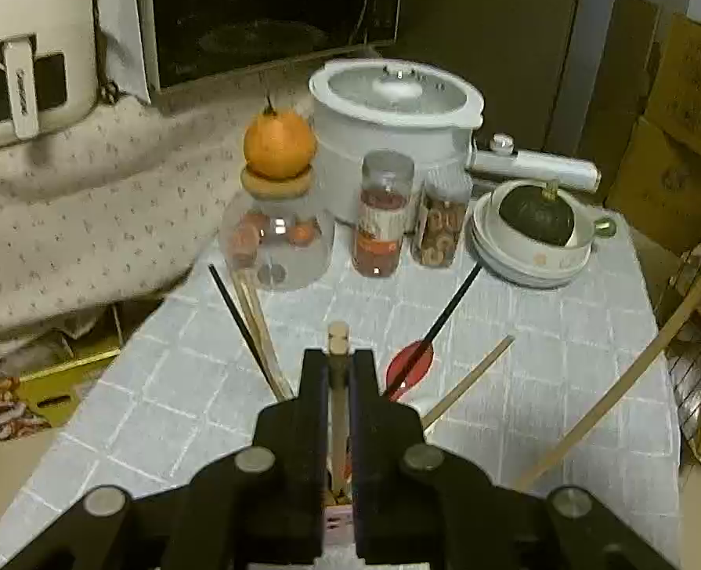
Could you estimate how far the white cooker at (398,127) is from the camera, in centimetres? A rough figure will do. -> 53 cm.
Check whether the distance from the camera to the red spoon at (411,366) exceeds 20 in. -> No.
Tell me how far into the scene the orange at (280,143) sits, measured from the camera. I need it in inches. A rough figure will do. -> 19 in.
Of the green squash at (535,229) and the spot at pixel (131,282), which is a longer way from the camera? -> The spot at pixel (131,282).
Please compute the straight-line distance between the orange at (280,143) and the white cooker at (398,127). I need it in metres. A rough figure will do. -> 0.14 m.
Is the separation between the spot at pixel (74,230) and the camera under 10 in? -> No.
